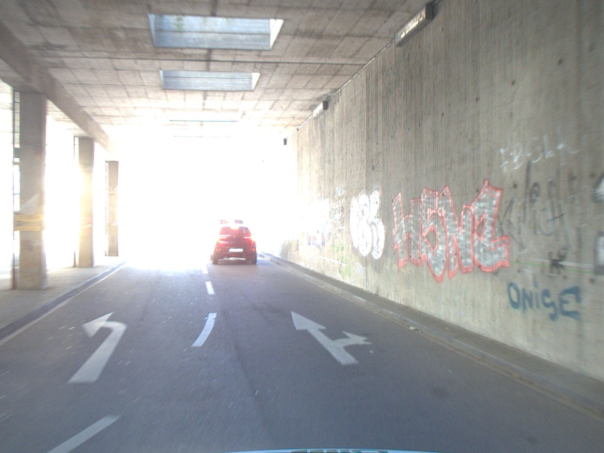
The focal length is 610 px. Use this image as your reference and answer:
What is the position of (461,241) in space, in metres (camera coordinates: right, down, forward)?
(2.38, 0.21, 9.08)

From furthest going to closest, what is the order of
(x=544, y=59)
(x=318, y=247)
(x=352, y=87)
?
(x=318, y=247) → (x=352, y=87) → (x=544, y=59)

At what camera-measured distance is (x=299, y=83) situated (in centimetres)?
1519

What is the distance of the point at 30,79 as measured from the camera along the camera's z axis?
12229 millimetres

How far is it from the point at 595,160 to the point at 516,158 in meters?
1.48

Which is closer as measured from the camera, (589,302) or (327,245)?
(589,302)

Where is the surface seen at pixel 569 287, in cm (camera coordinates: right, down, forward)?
(284, 61, 647)

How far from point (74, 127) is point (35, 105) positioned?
4134 millimetres

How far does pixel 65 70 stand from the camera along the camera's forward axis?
13.5 m

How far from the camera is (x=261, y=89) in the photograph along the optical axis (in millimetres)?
15754

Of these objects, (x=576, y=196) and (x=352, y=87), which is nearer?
(x=576, y=196)

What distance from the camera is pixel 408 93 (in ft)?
36.6

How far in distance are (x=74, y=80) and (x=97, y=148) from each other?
24.6ft

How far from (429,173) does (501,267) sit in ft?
9.08

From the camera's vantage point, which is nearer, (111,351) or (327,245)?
(111,351)

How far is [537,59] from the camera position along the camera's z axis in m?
7.04

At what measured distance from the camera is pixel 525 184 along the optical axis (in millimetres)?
7340

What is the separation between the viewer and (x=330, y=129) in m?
17.6

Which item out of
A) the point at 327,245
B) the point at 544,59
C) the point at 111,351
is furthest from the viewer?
the point at 327,245

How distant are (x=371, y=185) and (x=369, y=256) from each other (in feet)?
5.01

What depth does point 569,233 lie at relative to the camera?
6.44 metres

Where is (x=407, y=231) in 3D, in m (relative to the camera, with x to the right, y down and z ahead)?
(1.96, 0.09, 11.26)

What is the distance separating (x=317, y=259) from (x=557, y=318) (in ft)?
42.3
